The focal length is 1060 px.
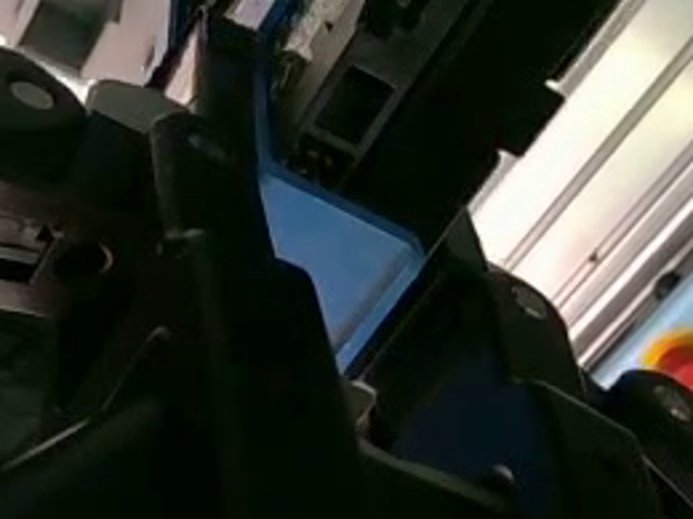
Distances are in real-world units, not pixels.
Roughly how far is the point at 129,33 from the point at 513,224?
0.736ft

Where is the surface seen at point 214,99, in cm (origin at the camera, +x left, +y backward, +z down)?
(1.7, -13.2, -2.0)

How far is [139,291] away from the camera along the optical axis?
10.2 cm

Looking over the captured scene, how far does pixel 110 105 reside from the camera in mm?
121

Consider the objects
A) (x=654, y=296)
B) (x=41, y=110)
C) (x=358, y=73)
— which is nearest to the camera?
(x=41, y=110)

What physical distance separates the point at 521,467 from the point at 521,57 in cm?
4.9

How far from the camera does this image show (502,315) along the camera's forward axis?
0.13m

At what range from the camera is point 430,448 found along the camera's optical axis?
122 mm

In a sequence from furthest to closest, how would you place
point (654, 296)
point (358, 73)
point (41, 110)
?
point (654, 296) > point (358, 73) > point (41, 110)

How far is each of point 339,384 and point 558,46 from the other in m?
0.06

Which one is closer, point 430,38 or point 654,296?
point 430,38

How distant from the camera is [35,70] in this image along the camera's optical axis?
0.11 meters

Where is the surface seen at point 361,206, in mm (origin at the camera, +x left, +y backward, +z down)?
(-2, -133, -7)

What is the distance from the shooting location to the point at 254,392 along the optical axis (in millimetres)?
84

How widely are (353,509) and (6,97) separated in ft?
0.18

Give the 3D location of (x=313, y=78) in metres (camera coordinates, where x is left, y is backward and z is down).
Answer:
(0.004, -0.133, -0.023)

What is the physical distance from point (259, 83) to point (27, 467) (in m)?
0.08

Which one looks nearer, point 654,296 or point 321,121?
point 321,121

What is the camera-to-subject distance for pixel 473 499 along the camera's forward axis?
9.7 centimetres

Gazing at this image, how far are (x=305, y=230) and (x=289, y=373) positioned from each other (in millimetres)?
39

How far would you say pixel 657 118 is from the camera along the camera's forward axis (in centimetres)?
53.1

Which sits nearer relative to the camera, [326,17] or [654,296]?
[326,17]

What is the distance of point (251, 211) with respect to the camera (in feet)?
0.36
